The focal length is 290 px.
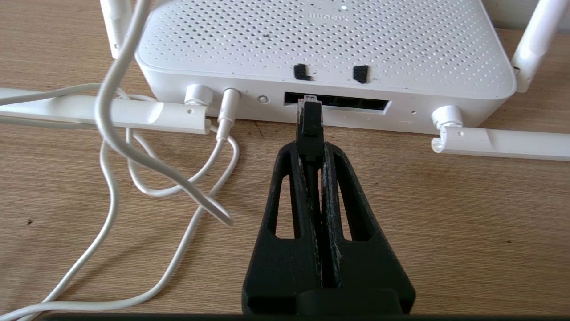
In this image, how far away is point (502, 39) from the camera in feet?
0.743

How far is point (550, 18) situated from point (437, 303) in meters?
0.158

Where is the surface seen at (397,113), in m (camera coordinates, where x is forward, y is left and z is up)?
(0.162, -0.063, 0.029)

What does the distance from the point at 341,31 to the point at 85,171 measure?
16.1 centimetres

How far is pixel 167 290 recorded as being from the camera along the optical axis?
129 millimetres

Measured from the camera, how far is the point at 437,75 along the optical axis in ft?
0.500

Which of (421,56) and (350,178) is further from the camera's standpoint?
(421,56)

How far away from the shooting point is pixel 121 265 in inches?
5.24

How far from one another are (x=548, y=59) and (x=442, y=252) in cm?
18.6

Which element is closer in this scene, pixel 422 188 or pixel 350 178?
pixel 350 178

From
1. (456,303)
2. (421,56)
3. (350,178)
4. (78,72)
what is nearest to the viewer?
(350,178)

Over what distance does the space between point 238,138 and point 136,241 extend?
0.076 meters

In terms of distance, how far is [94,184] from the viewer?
0.151 m

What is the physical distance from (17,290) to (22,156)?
0.235ft

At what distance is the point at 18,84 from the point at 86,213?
10.8 centimetres

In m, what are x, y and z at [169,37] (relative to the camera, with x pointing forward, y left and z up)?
(0.154, 0.063, 0.069)

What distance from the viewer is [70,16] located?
21.2 cm

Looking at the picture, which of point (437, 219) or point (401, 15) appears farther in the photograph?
point (401, 15)

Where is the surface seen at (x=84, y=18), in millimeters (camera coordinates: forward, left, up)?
(212, 150, 109)

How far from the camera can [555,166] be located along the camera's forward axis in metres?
0.170

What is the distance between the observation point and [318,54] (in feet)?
0.509

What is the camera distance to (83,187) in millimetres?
150

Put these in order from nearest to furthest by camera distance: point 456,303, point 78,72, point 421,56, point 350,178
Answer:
1. point 350,178
2. point 456,303
3. point 421,56
4. point 78,72
